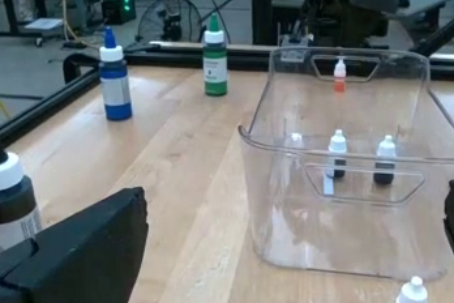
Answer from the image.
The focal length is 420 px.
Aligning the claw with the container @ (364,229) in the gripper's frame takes 6.1 centimeters right and 10.4 centimeters down.
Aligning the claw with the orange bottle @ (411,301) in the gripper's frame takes 7.7 centimeters right and 11.9 centimeters down.
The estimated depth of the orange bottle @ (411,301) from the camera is 23.3 centimeters.
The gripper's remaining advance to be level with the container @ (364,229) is 13.7 centimeters.
